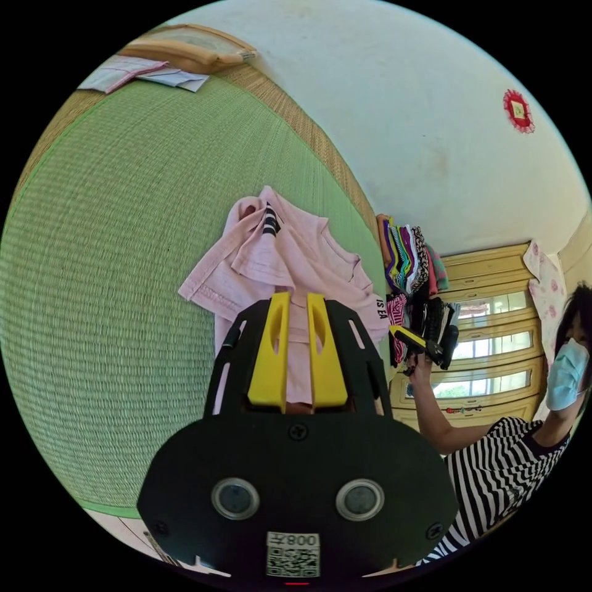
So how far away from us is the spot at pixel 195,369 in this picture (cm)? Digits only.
16.3
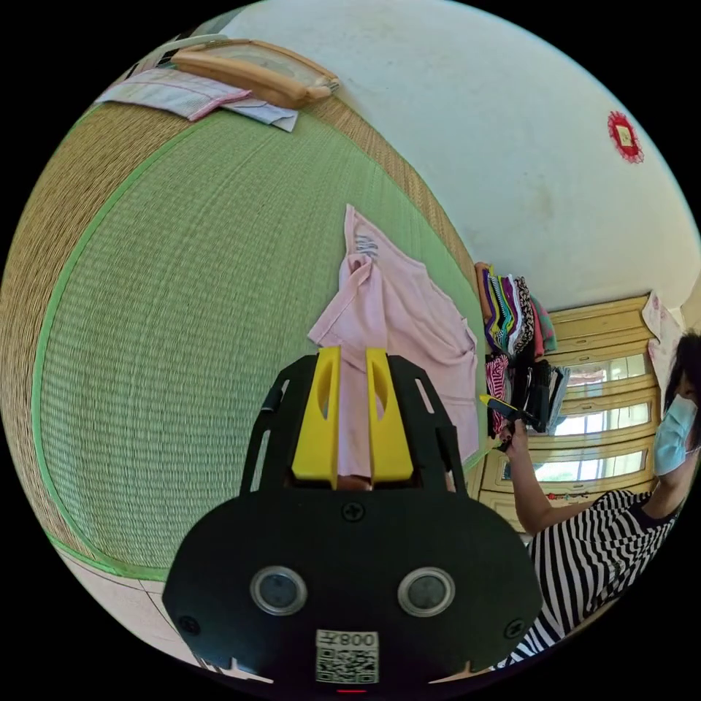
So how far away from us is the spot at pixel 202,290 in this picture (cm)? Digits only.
15.5
